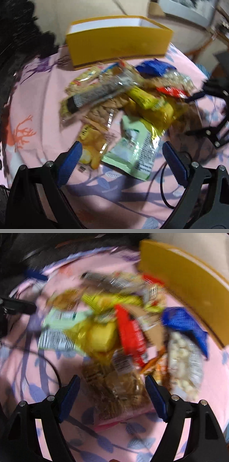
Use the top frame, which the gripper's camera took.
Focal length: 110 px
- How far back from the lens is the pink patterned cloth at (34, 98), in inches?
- about 9.8 in
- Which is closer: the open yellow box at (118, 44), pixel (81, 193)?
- pixel (81, 193)
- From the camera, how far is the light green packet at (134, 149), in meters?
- about 0.169 m
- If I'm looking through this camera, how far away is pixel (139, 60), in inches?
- about 12.6 in
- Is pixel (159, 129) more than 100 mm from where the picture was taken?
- yes
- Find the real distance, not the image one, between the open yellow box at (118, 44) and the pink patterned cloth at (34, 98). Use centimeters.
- about 28.9 cm
